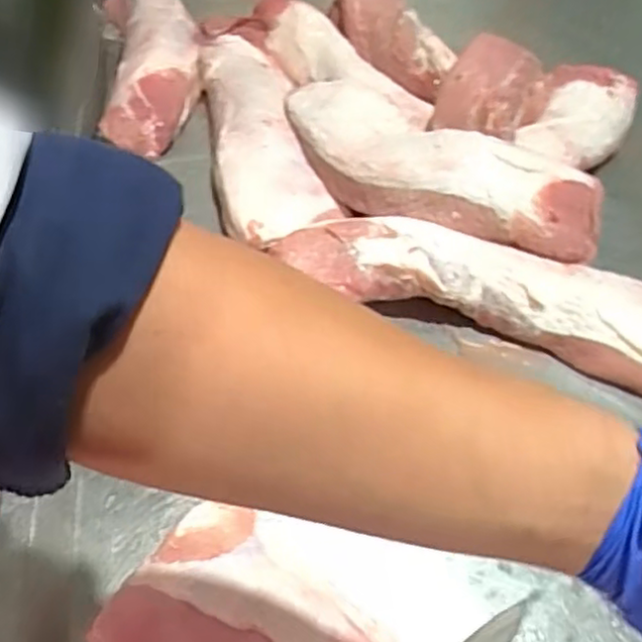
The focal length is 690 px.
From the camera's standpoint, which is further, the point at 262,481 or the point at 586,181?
the point at 586,181

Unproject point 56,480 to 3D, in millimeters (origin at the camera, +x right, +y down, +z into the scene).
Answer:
(-94, 57, 244)

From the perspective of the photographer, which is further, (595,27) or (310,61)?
(595,27)

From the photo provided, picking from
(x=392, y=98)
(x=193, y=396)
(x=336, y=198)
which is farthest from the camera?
(x=392, y=98)

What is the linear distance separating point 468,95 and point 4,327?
2.274 feet

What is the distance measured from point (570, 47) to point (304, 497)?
1.243 metres

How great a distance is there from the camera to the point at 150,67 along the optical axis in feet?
2.894

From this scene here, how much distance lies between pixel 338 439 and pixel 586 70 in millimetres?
924

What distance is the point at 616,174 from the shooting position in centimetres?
89.5

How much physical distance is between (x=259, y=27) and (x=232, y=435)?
94.0cm

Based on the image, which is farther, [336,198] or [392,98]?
[392,98]

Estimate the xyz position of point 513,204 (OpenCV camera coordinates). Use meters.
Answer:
(0.190, -0.115, 0.677)

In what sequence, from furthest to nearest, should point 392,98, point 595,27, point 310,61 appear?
point 595,27 > point 310,61 > point 392,98

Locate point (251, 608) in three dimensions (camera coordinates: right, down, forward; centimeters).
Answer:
(-4.3, 17.9, 42.7)

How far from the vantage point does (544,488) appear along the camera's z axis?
0.750ft

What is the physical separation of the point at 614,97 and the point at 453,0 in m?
0.593

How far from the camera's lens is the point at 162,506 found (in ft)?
1.733

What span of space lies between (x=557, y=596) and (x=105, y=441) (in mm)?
404

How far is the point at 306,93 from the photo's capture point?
0.825 meters

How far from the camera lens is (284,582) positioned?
1.453ft

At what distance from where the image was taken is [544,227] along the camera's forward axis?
68.1cm

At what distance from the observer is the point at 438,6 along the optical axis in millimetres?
1349

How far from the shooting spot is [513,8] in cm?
135.0
